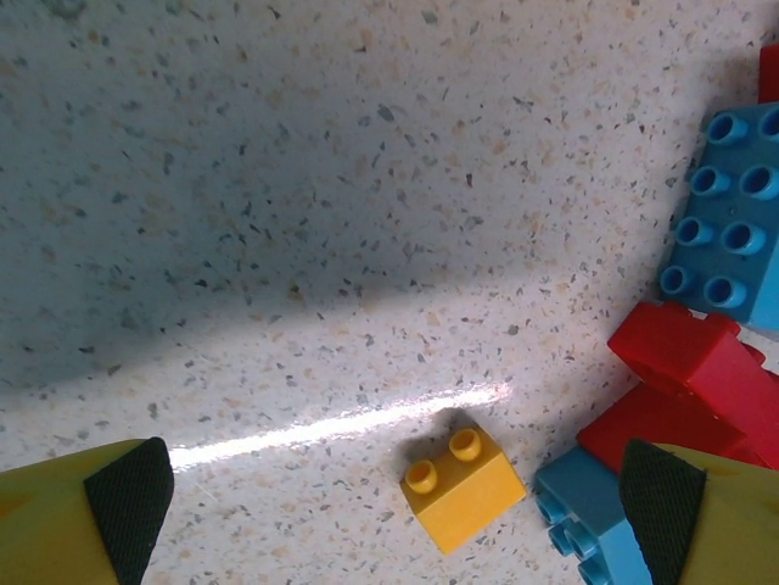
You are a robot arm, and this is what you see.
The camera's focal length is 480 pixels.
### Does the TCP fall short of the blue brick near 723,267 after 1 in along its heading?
Yes.

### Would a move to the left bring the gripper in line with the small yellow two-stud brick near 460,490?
No.

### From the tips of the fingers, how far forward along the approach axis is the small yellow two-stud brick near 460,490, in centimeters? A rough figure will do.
That'd be 3 cm.

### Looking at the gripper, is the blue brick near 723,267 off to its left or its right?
For the blue brick near 723,267, it's right.

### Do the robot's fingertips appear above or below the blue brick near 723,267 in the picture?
The robot's fingertips appear below the blue brick near 723,267 in the picture.

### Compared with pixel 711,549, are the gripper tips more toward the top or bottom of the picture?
The gripper tips are closer to the top edge than pixel 711,549.

